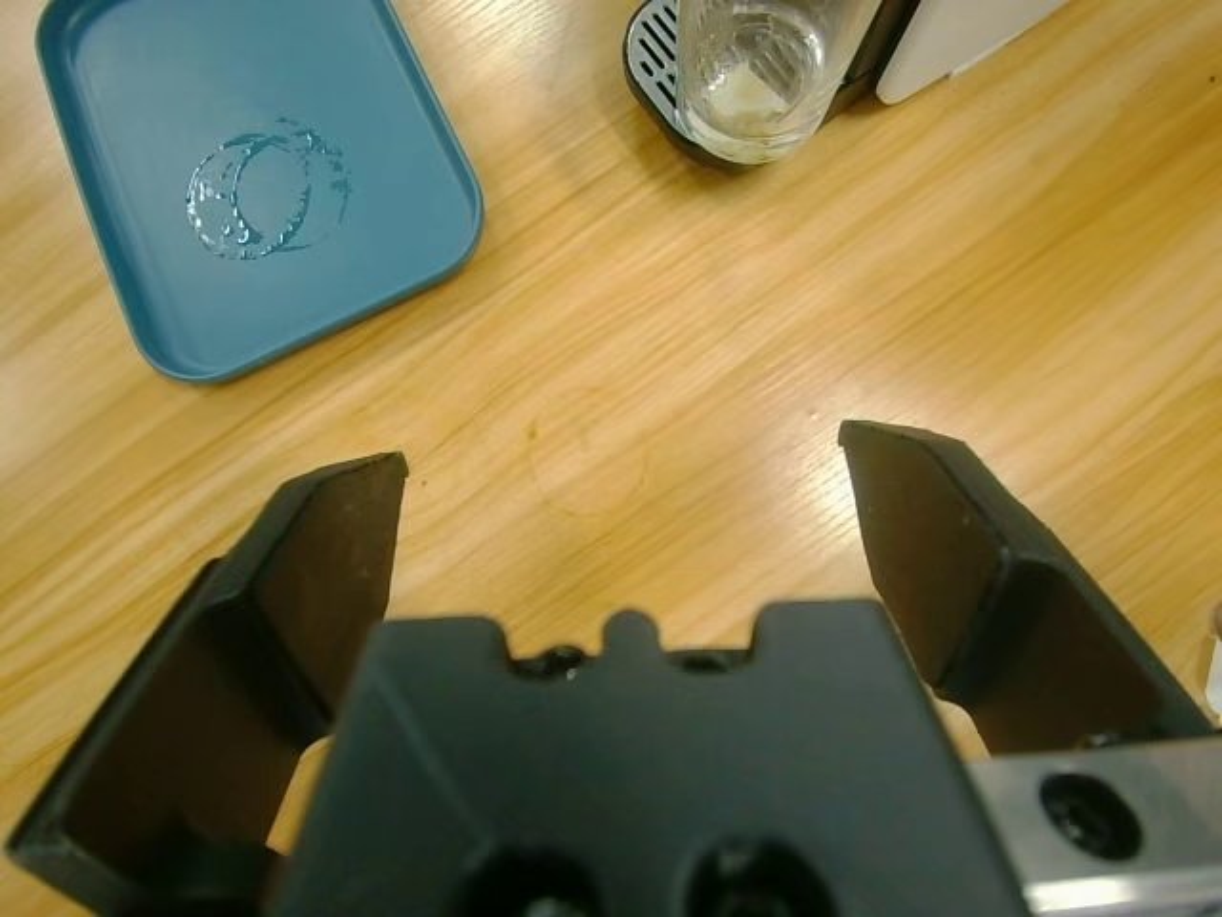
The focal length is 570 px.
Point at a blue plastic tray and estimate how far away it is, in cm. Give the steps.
Pixel: (277, 182)
Opposite edges: (87, 208), (428, 85)
Size in pixels = √((428 − 87)² + (208 − 85)²) = 363 px
True size ≈ 17.3 cm
Depth = focal length × true size / size in pixels = 570 × 17.3 / 363 = 27.2 cm
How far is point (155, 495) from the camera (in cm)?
25.5
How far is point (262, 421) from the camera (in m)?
0.258
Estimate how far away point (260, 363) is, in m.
0.254
